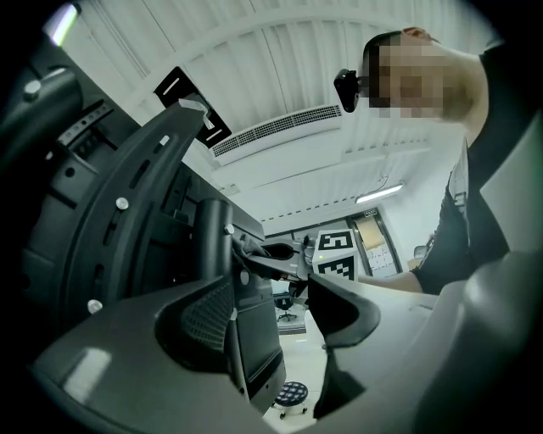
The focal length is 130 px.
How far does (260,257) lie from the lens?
0.724 ft

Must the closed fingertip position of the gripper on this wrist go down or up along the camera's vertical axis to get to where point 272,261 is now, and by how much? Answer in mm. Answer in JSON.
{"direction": "down", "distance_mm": 26}

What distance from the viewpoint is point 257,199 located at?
266.1 centimetres

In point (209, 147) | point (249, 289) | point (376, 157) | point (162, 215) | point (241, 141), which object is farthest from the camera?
point (376, 157)

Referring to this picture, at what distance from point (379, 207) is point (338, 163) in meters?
2.502

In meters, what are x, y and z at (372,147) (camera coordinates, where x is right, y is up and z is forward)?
(1.678, 1.133, 1.662)

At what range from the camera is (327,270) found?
0.164 m

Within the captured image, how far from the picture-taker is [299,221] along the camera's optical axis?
3.465 m

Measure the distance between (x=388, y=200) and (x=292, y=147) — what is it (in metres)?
3.460

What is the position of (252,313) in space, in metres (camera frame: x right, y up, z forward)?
(-0.055, -0.292, 0.324)

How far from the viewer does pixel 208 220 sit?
5.57 inches

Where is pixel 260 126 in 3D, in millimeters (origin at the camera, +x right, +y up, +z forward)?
(-101, 876, 1122)

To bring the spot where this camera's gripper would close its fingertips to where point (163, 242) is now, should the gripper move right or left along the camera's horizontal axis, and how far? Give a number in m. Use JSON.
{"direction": "left", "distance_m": 0.127}

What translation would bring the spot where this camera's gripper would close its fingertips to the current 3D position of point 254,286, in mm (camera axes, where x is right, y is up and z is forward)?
(-43, -94, 134)

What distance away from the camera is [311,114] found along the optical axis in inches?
40.45

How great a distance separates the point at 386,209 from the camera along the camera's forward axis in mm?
2844

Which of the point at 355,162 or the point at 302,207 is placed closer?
the point at 355,162

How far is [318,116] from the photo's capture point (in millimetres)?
1025

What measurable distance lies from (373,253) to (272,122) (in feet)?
12.211

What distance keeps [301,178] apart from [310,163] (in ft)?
1.129

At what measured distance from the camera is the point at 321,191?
268.2 cm

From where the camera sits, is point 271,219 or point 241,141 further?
point 271,219

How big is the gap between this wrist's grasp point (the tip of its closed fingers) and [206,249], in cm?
8.0

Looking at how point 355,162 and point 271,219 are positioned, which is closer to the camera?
point 355,162

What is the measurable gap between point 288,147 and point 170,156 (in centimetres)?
137.7

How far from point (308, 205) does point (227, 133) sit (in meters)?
3.006

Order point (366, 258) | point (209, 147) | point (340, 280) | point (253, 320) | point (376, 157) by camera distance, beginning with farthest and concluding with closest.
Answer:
1. point (366, 258)
2. point (376, 157)
3. point (209, 147)
4. point (253, 320)
5. point (340, 280)
